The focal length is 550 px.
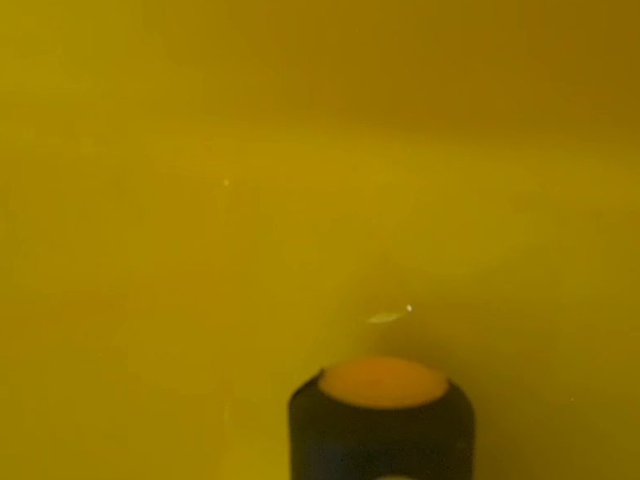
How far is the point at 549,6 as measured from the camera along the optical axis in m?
0.064

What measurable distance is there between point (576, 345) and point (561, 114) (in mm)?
30

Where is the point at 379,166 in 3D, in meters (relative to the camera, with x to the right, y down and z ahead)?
(0.009, -0.009, 0.079)

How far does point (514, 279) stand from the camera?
0.250 feet

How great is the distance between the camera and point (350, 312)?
0.088 meters

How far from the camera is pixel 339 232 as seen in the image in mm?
85

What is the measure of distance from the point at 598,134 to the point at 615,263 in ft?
0.053

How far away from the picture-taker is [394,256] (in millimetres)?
83

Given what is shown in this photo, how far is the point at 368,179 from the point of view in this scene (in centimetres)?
8.1

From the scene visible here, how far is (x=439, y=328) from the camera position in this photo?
3.26 inches

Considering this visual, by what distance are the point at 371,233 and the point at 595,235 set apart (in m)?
0.031

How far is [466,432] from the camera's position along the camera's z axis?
65 millimetres

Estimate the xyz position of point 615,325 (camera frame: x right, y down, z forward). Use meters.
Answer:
(0.041, 0.011, 0.072)

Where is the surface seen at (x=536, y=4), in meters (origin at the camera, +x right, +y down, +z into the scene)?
(0.025, -0.025, 0.064)

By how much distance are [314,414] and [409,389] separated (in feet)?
0.040

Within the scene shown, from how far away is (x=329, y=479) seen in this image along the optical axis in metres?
0.065
